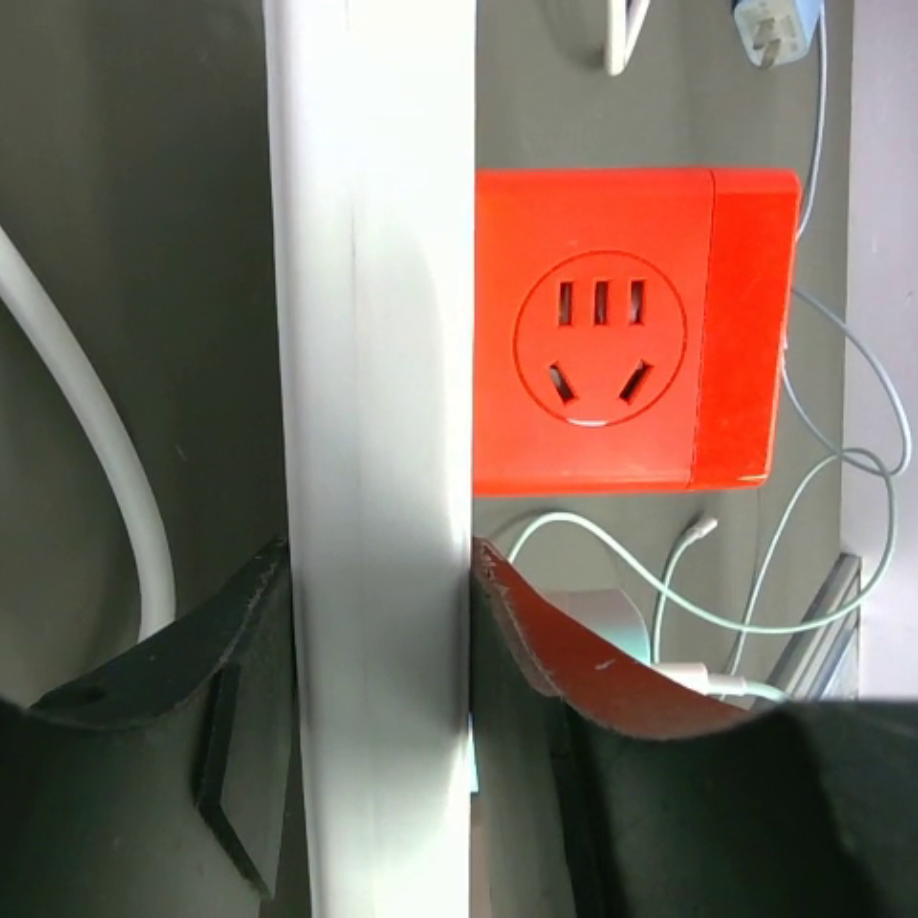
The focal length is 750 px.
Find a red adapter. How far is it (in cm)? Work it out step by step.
Pixel: (632, 285)
Opposite edges: (636, 171), (636, 490)
Size in pixels = 490 - 171 = 319 px
Actual size: about 5.7 cm
Distance from the camera = focal length * actual size / size in pixels = 750 * 5.7 / 319 = 13.4 cm
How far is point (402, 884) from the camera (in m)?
0.133
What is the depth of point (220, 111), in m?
0.164
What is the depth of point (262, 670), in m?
0.101
